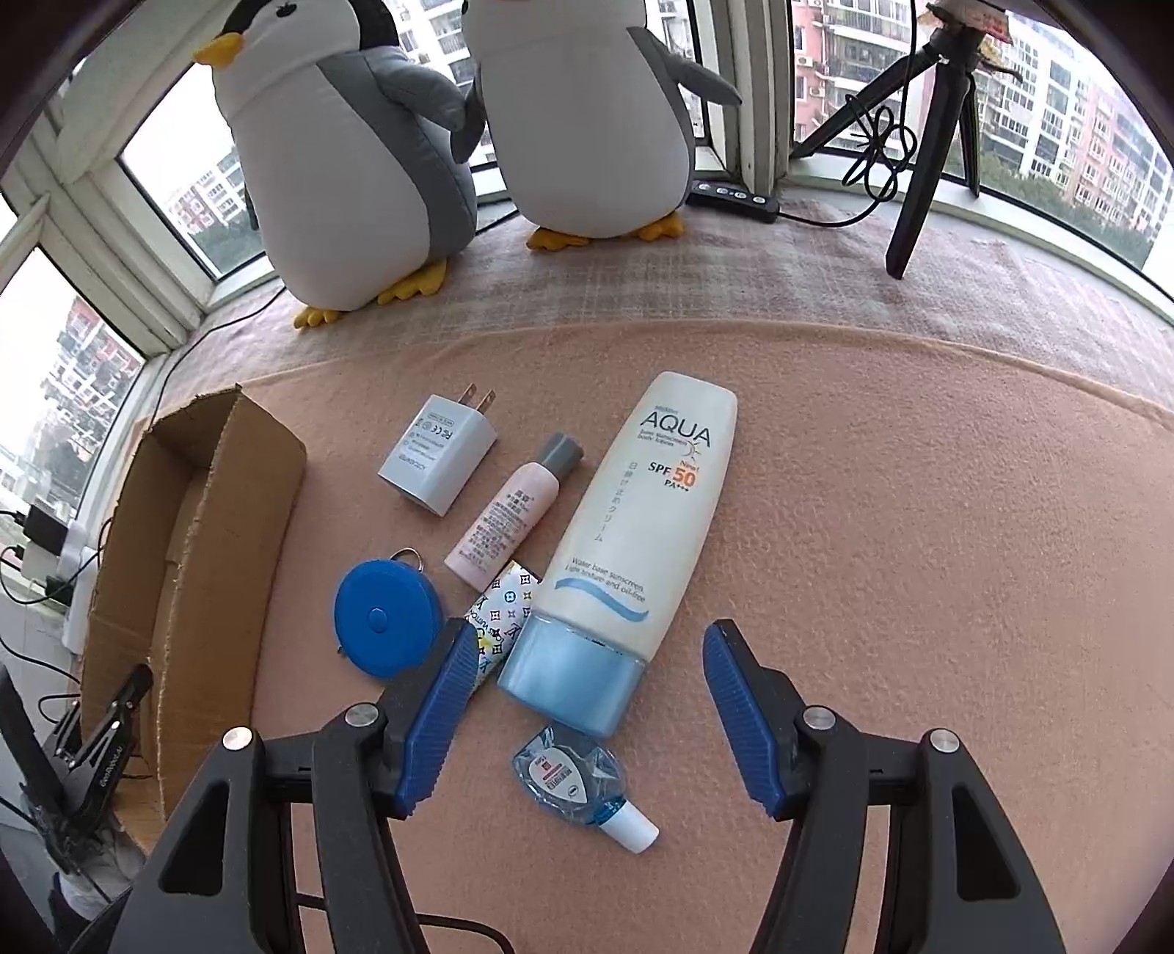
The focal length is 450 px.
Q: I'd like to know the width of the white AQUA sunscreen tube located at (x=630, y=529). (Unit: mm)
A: ~46 millimeters
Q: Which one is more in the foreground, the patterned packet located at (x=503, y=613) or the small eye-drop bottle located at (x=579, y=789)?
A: the small eye-drop bottle
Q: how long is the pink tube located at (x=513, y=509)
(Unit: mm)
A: ~71 millimeters
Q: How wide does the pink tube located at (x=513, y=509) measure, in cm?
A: ~2.0 centimeters
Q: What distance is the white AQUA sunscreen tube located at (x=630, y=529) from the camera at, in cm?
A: ~14.9 centimeters
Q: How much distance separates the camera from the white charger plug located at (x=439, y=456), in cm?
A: ~18.5 centimeters
